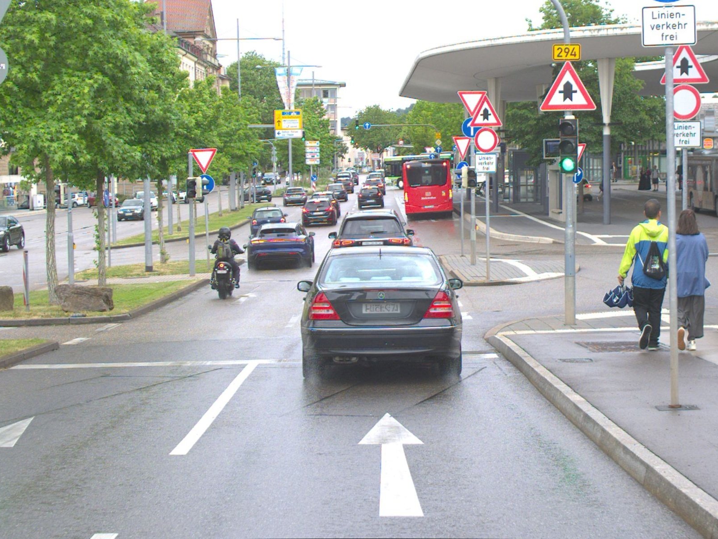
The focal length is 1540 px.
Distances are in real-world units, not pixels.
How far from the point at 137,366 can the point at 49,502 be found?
30.6 feet

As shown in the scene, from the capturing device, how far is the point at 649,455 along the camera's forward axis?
32.6 ft

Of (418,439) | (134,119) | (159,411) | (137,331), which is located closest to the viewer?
(418,439)

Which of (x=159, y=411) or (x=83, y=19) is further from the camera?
(x=83, y=19)

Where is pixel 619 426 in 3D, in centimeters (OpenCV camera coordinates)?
(196, 117, 1156)

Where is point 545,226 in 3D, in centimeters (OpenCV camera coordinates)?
(786, -179, 6455)

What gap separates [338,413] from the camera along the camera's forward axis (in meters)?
13.4

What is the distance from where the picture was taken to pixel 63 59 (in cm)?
3076

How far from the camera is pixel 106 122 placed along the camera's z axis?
30.4 m

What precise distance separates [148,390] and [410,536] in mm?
8062

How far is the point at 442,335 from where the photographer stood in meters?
15.1

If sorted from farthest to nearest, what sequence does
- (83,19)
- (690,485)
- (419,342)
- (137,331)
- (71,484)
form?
(83,19), (137,331), (419,342), (71,484), (690,485)

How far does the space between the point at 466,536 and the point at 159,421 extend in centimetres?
546

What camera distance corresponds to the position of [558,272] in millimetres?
38926

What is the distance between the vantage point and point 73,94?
28.9m

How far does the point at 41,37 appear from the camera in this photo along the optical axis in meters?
28.5

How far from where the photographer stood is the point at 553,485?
9.68 m

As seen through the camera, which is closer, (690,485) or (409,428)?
(690,485)

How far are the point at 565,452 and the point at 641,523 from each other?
9.39 feet

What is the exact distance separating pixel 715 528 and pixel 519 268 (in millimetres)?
32360

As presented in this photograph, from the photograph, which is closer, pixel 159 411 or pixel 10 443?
pixel 10 443

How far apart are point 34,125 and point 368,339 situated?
15.7m

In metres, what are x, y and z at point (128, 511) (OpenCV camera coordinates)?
(-1.31, 1.36, 8.74)
